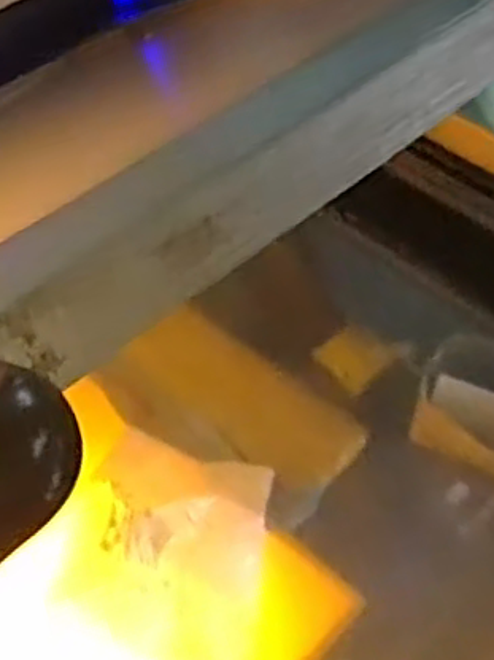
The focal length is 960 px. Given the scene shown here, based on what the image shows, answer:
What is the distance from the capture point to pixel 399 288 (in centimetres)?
103.1

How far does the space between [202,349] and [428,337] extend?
244mm

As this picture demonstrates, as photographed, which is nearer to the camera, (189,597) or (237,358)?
(189,597)

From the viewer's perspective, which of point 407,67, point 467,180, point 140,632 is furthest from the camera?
point 467,180

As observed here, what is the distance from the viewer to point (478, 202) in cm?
95.3

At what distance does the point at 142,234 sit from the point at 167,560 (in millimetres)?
651

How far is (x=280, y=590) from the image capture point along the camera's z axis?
877 mm

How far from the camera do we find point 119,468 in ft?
2.975

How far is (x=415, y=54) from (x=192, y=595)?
648 mm

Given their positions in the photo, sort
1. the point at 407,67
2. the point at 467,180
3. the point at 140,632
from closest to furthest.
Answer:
the point at 407,67 → the point at 140,632 → the point at 467,180

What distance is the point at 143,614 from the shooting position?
84.4cm

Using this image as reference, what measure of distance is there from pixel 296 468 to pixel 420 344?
0.197m

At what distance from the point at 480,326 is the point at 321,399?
0.180 metres

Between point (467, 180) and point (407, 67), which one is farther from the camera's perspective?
point (467, 180)

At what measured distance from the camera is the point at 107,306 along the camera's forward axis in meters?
0.248

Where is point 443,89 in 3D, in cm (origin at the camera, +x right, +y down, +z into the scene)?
(6.6, -8.0, 31.3)

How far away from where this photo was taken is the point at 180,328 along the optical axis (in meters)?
1.005

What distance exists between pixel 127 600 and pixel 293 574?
0.150m

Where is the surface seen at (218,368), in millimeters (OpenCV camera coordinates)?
(-30, 38, 998)

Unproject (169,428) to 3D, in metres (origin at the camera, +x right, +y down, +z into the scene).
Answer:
(-0.081, 0.101, 1.006)

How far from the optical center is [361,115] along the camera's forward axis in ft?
0.967

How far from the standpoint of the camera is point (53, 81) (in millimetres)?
984
